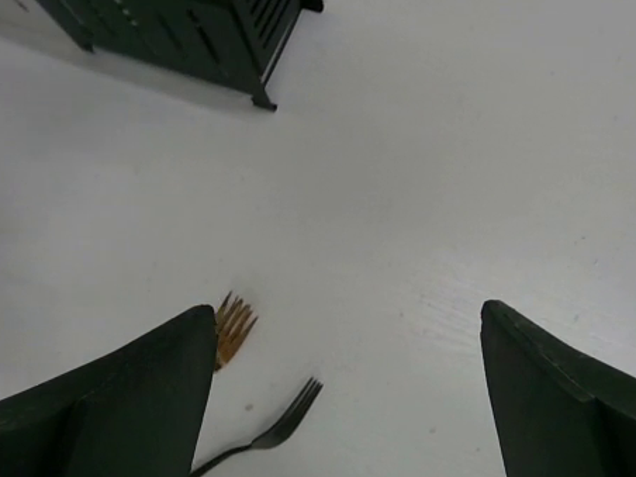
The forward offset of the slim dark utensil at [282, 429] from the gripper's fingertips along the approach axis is 6.7 centimeters.
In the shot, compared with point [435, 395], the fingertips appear higher.
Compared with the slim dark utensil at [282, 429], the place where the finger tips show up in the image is higher.
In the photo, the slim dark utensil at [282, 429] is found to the left of the gripper.
